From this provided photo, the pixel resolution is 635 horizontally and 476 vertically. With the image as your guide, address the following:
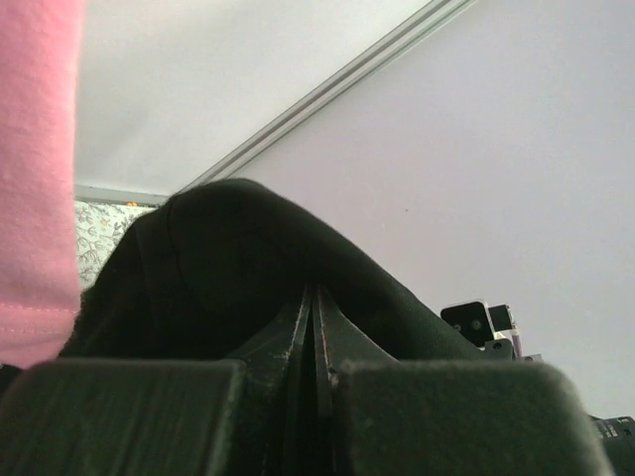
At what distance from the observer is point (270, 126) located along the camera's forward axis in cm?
71.4

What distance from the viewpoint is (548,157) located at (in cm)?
56.8

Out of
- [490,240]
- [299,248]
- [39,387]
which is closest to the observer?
[39,387]

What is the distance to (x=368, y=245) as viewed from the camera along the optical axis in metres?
0.674

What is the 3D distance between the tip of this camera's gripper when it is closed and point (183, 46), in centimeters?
42.6

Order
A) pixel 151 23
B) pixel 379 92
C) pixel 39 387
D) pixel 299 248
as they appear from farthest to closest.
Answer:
1. pixel 379 92
2. pixel 151 23
3. pixel 299 248
4. pixel 39 387

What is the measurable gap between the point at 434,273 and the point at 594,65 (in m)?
0.378

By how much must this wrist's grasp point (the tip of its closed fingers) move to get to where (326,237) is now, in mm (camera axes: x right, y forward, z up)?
(6, -11, 21)

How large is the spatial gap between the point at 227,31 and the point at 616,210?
0.575 meters

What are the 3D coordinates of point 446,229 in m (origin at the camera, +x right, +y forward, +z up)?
(0.207, 0.626, 0.022)

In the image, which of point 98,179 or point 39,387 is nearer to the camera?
point 39,387

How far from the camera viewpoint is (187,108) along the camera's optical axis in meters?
0.564

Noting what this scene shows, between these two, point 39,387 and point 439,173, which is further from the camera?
point 439,173

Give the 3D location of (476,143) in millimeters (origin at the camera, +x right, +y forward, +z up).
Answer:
(249, 606, 158)

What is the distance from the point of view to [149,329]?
150 millimetres

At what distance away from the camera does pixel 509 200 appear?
0.590 meters

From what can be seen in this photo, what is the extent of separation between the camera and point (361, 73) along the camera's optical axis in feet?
2.175

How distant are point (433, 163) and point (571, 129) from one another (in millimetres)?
199

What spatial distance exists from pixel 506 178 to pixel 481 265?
139 millimetres

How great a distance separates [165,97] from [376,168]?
0.347 m

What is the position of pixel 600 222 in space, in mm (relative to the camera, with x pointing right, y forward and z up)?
(402, 544, 30)

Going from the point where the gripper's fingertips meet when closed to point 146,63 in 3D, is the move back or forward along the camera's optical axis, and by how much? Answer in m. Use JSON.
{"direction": "forward", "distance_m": 0.301}

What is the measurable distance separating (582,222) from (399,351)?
0.548 meters

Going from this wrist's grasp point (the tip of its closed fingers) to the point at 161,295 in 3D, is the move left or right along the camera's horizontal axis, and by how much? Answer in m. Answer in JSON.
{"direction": "left", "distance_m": 0.057}

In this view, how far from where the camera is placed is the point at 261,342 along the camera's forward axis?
0.291 feet

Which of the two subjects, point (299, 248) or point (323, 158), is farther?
point (323, 158)

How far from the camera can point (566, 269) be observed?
1.852 ft
